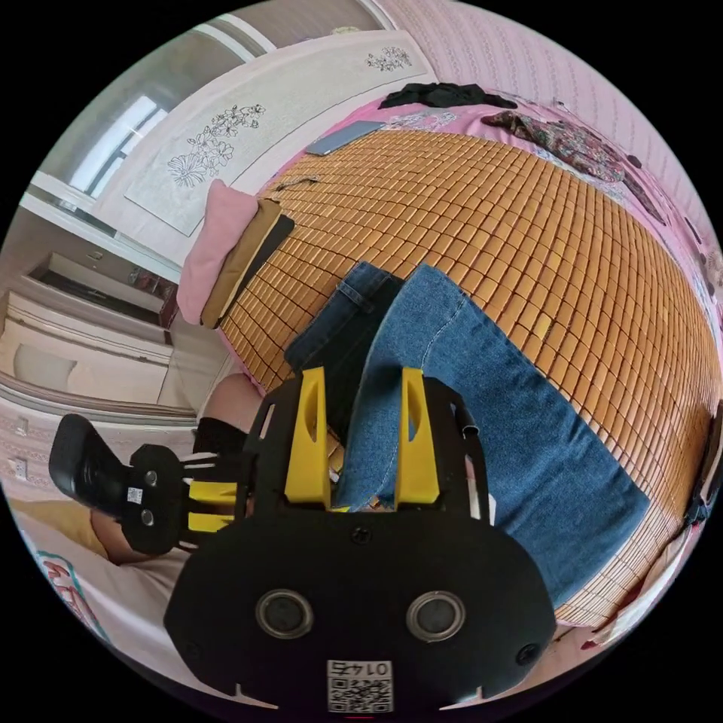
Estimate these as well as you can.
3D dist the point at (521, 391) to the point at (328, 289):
36.1 cm.
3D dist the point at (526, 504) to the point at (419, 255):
40.9 cm.
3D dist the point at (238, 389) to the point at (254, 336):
12.8 cm.
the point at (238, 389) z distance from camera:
41.6 cm.
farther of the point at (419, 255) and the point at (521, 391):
The point at (419, 255).
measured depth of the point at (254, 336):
44.9 cm.
